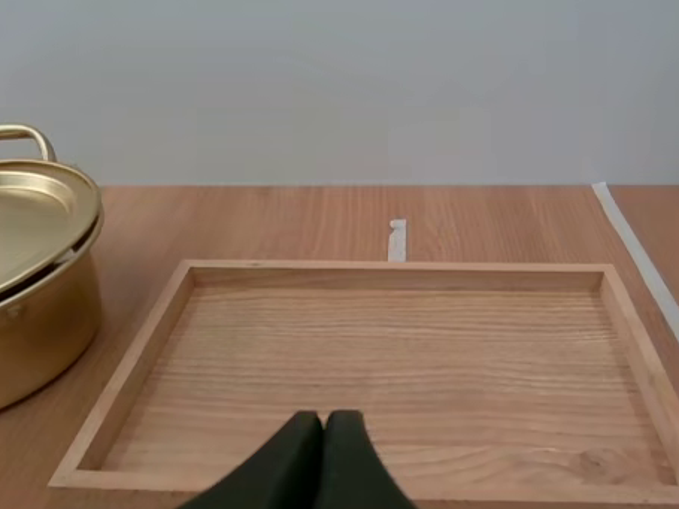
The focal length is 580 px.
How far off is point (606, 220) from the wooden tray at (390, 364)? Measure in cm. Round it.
23 cm
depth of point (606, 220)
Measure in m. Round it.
0.42 m
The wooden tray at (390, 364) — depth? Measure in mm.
296 mm
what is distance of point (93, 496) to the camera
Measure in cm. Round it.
23 cm
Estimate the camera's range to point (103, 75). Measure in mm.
460 mm
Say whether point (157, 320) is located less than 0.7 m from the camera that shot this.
Yes
